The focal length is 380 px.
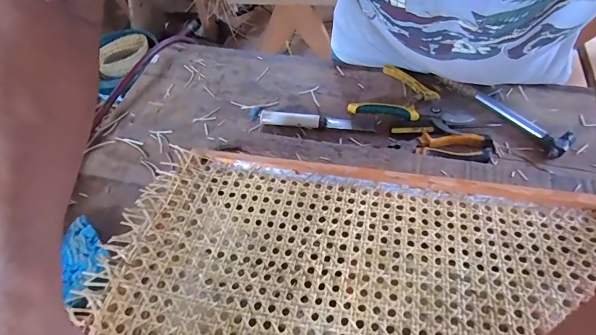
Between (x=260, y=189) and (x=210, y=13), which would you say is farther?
(x=210, y=13)

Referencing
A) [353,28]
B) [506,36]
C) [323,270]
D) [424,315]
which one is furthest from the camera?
[353,28]

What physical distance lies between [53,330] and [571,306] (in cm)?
38.8

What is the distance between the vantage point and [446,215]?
398mm

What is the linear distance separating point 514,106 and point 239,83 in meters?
0.477

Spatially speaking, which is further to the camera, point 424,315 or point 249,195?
point 249,195

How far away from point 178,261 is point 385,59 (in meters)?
0.470

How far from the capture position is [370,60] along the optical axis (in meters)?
0.669

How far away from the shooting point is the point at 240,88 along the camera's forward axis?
2.269ft

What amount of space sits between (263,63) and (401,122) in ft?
0.974

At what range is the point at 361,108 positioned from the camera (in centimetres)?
59.8

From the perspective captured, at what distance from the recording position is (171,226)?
1.332 feet

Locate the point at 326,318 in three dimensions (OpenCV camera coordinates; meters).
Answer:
(0.026, 0.133, 0.345)

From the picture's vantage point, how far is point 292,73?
70.4cm

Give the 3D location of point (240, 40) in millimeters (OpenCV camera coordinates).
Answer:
(-299, -663, 1952)

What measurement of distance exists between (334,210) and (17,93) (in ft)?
0.946

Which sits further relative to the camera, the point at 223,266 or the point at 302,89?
the point at 302,89

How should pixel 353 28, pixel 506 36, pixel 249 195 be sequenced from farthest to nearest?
pixel 353 28, pixel 249 195, pixel 506 36

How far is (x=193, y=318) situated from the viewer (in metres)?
0.353

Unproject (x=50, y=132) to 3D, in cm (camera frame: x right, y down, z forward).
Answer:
(-16.3, -2.4, 26.0)

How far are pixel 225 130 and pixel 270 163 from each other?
206 millimetres

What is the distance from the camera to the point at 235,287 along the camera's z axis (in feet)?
1.215

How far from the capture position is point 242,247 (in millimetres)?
397
